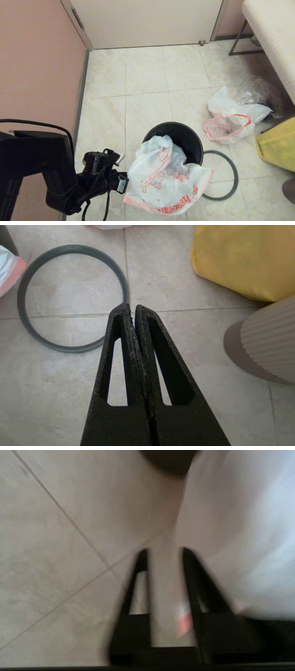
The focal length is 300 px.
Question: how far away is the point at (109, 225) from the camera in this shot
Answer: It's about 0.623 m away.

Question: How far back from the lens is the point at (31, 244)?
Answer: The depth is 0.655 m.

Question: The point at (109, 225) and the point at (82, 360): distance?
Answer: Just about 0.299 m.

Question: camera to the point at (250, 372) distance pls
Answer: I'd say 0.674 m.

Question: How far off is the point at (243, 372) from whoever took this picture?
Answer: I'd say 0.688 m.

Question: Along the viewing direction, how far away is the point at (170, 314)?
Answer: The camera is 0.681 m from the point at (170, 314).

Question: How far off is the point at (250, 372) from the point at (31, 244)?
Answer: Close to 0.575 m.

